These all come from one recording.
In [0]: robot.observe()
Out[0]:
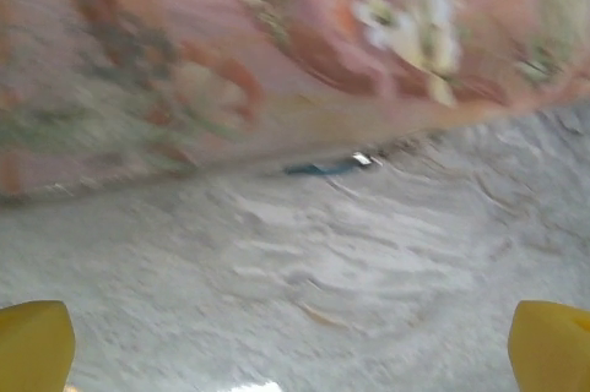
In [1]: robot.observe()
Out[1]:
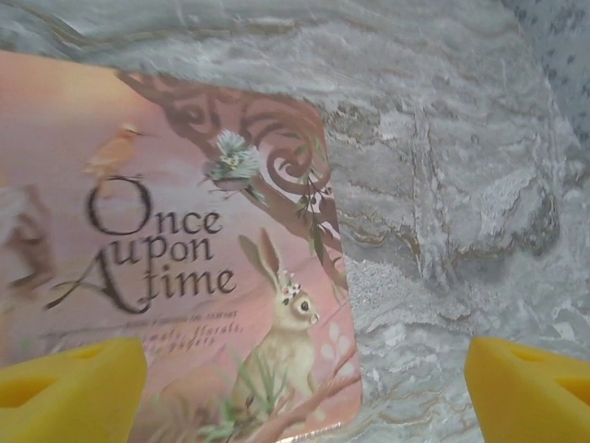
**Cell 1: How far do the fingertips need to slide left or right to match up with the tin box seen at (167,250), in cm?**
left 6.0

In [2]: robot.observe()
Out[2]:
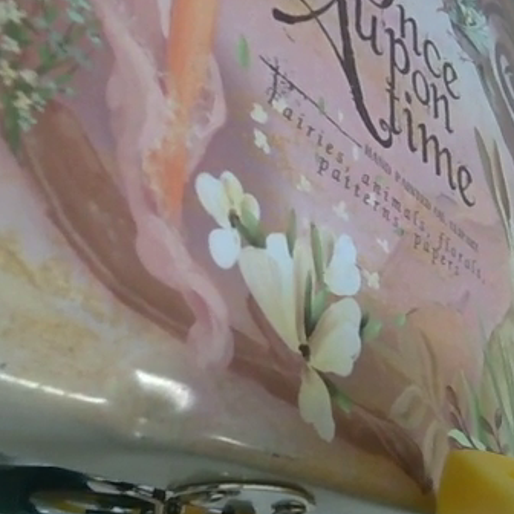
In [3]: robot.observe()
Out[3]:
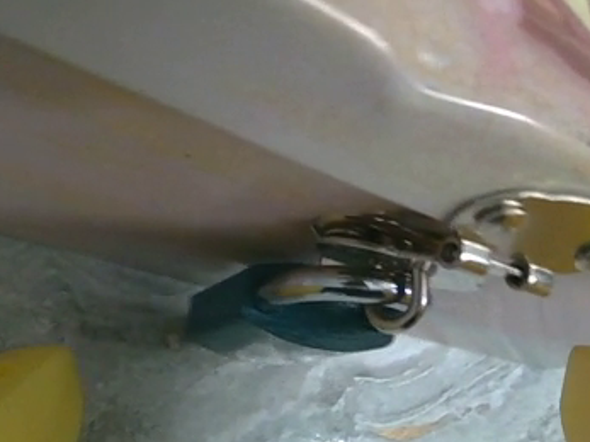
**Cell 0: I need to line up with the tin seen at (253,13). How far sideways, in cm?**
left 0.8

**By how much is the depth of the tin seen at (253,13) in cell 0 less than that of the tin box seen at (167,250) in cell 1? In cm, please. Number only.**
6.4

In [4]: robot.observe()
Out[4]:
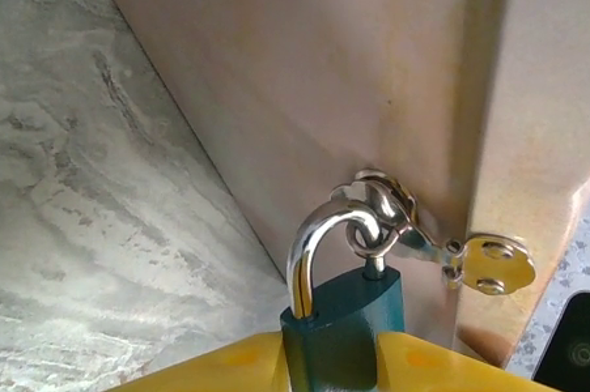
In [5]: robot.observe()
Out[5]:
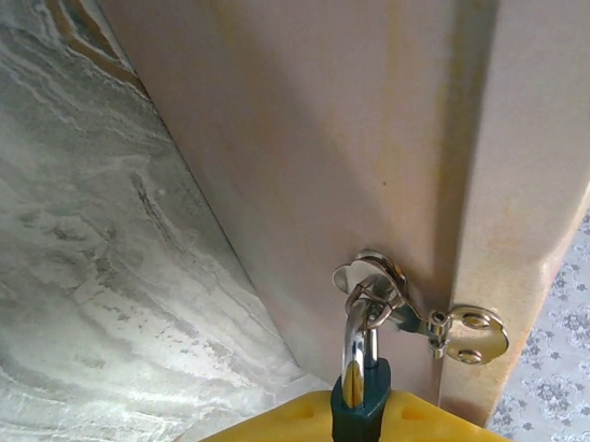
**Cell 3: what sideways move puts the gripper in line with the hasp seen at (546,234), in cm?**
right 2.2

